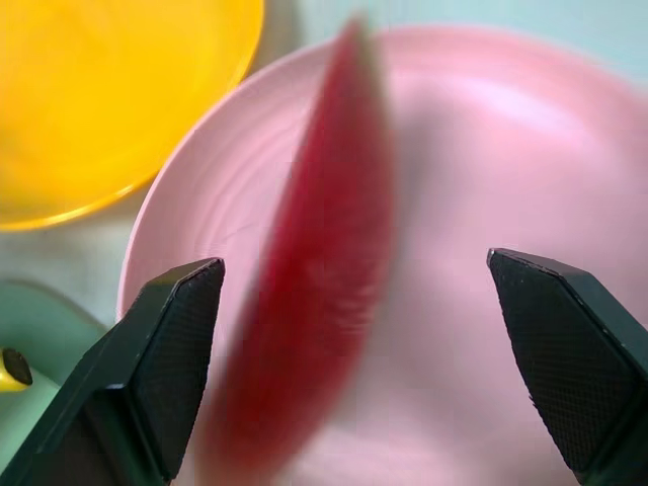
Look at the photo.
Seen from the camera, the surface at (205, 270) lies at a depth of ninety millimetres.
Seen from the camera, the surface at (326, 29) lies at a depth of two hundred millimetres.
Seen from the camera, the surface at (180, 238) lies at a depth of one hundred sixty-three millimetres.
Seen from the camera, the surface at (301, 57) lies at a depth of one hundred seventy-three millimetres.
Seen from the camera, the surface at (155, 318) lies at a depth of sixty-eight millimetres.
Seen from the camera, the surface at (430, 149) lies at a depth of one hundred sixty-seven millimetres.
